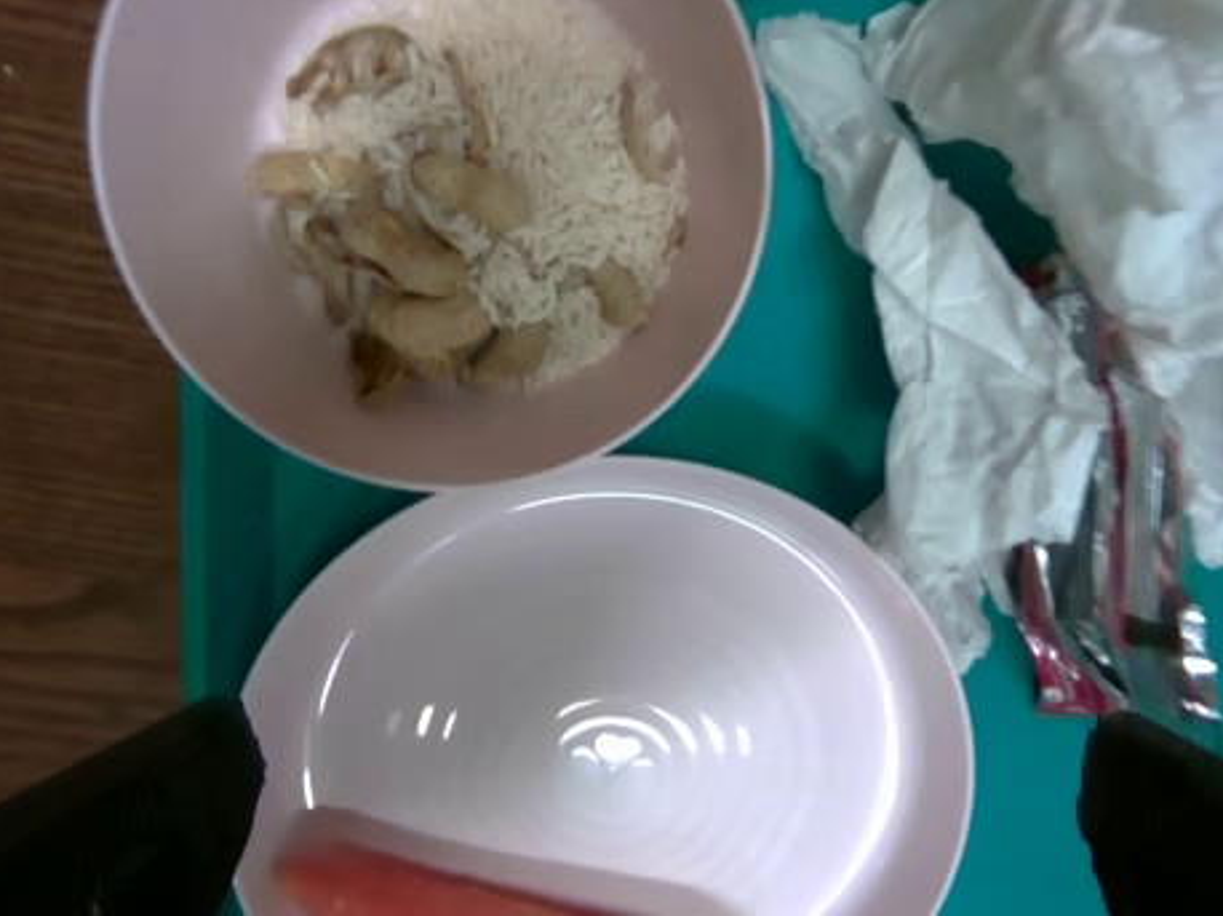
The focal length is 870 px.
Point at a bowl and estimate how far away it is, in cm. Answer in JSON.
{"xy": [217, 22], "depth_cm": 15.7}
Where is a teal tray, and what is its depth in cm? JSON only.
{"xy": [781, 420], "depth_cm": 21.9}
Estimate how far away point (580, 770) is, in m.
0.234
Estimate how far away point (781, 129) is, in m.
0.203
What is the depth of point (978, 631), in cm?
21.4
